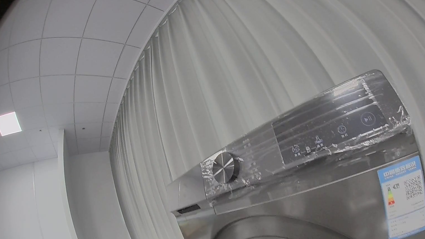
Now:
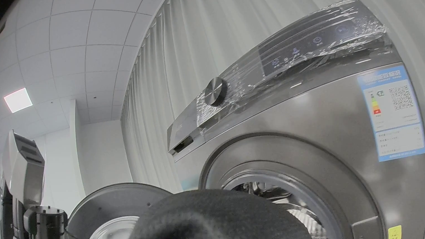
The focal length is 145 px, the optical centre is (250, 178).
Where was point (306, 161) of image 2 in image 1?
out of view
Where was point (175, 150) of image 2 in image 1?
[178, 212]
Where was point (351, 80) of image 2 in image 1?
[371, 174]
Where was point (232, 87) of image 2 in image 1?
[246, 167]
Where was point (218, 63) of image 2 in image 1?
[211, 108]
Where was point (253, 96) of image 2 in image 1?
[270, 182]
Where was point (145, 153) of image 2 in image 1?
[135, 189]
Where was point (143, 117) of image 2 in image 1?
[133, 153]
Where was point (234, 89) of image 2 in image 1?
[248, 169]
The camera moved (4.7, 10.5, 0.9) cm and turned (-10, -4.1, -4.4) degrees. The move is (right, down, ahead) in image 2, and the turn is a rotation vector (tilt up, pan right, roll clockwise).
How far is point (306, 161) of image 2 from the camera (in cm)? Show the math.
Same point in image 1: out of view, so can't triangulate
Depth by eye: about 21.6 cm
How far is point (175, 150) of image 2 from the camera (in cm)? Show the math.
Same point in image 1: (178, 212)
Lens distortion: too large to triangulate
Depth by eye: about 43.6 cm
